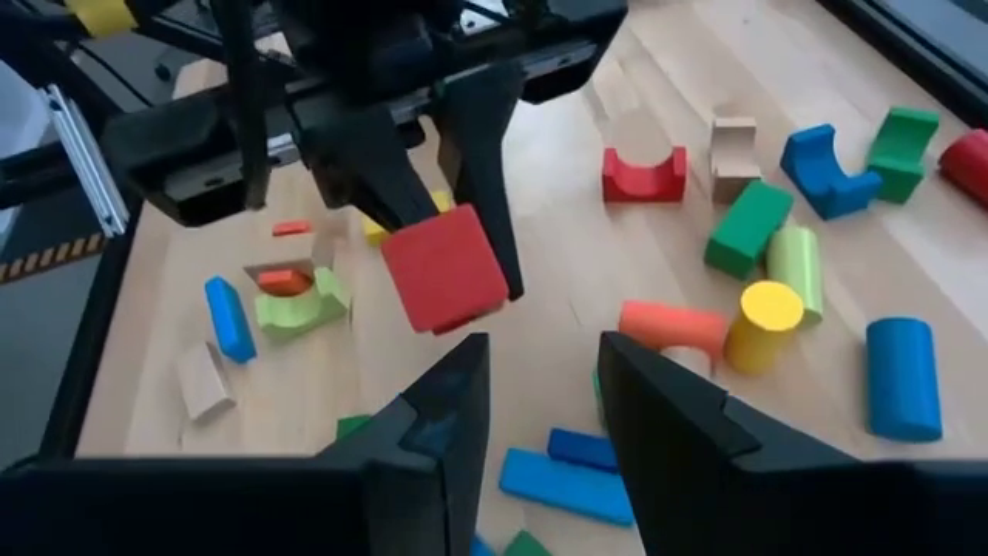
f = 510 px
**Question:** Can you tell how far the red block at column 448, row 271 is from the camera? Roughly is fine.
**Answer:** It's about 0.15 meters away.

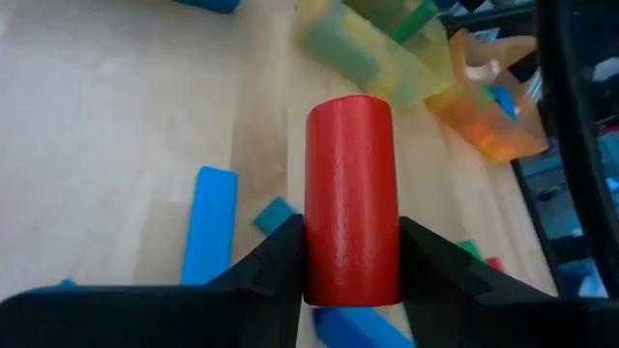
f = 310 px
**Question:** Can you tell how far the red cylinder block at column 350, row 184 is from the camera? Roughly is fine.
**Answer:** It's about 0.09 meters away.

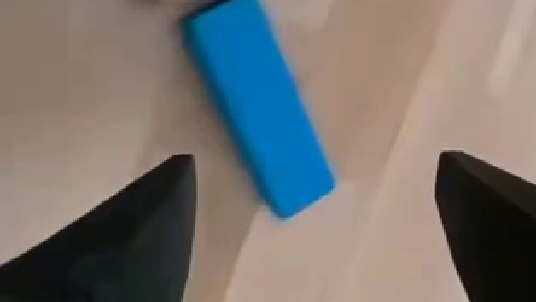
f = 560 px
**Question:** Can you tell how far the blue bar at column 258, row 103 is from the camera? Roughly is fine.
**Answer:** It's about 0.18 meters away.

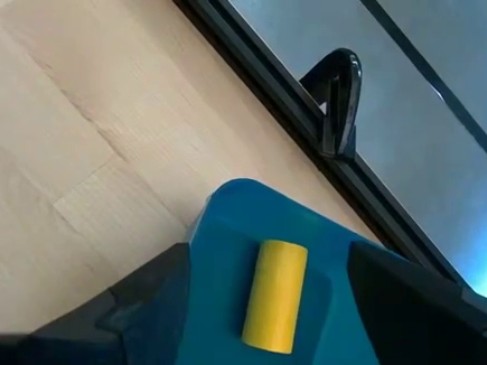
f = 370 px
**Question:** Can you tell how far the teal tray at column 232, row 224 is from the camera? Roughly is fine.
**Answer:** It's about 0.23 meters away.

